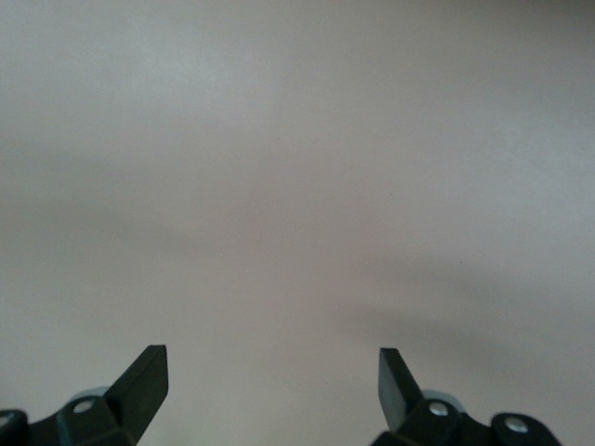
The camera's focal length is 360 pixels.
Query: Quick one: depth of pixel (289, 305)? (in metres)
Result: ~0.499 m
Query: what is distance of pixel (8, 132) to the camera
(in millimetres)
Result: ~487 mm
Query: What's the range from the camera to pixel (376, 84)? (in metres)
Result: ~0.434 m
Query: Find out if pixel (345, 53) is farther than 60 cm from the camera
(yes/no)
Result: No
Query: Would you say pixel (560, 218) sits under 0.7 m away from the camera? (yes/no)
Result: Yes
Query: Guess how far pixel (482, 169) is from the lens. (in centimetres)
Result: ~44.1 cm
